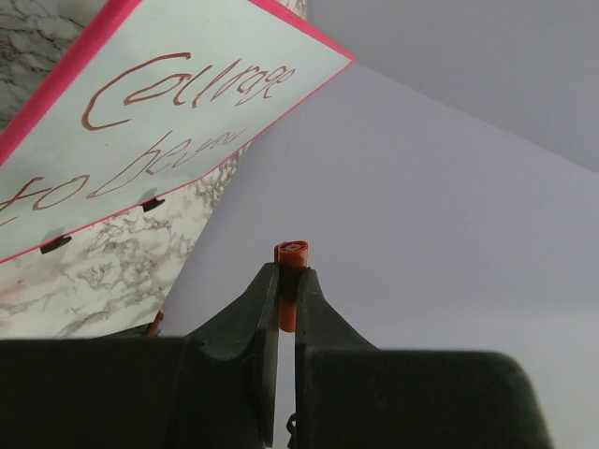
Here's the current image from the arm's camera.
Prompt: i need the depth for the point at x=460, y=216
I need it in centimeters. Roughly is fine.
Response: Depth: 80 centimeters.

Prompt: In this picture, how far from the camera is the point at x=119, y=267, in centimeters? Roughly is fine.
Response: I'd estimate 54 centimeters.

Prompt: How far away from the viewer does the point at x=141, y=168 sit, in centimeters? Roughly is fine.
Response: It's roughly 32 centimeters from the lens.

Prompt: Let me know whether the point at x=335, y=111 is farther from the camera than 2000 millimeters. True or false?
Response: false

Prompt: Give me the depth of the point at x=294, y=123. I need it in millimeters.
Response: Depth: 841 millimeters.

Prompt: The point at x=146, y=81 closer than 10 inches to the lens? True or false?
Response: true

